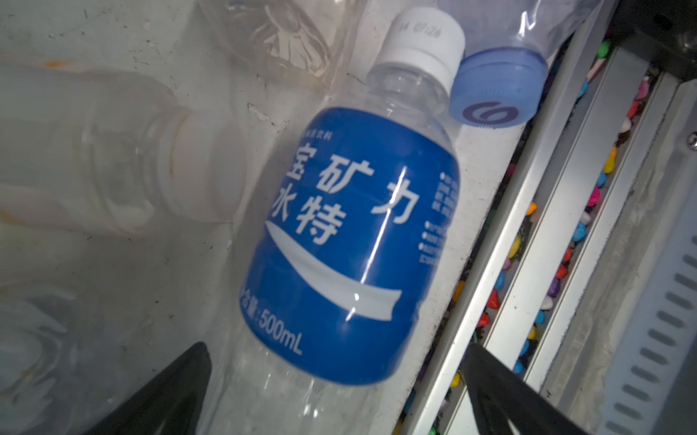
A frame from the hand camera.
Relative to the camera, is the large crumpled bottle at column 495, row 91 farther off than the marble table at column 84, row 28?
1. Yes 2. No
2.

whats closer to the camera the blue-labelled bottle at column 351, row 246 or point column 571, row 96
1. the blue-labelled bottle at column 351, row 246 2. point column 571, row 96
1.

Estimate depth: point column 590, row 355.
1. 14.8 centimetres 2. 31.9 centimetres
1.

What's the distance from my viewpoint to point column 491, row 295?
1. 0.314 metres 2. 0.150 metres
2.

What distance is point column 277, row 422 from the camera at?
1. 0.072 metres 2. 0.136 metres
2.

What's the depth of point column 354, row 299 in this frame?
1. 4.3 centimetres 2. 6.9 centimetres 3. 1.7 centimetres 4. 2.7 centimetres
2.

